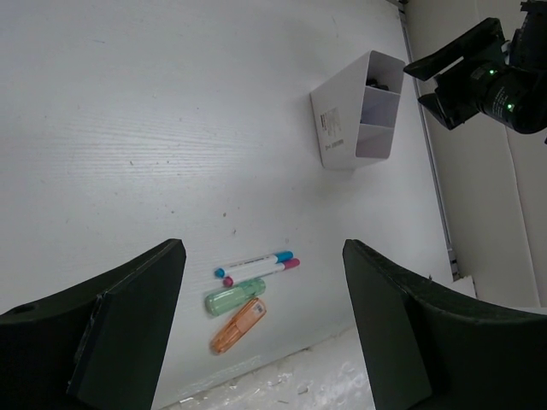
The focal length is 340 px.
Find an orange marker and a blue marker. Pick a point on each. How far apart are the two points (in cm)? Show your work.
Orange marker: at (253, 311), depth ≈ 43.3 cm
Blue marker: at (270, 260), depth ≈ 46.6 cm
Gap in the image plane ≈ 6.5 cm
Depth gap = 46.6 − 43.3 = 3.3 cm
Straight-line distance = √(gap in the image plane² + depth gap²) = √(6.5² + 3.3²) = 7.3 cm
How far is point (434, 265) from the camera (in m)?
0.727
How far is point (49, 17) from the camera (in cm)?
35.9
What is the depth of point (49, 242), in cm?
32.6
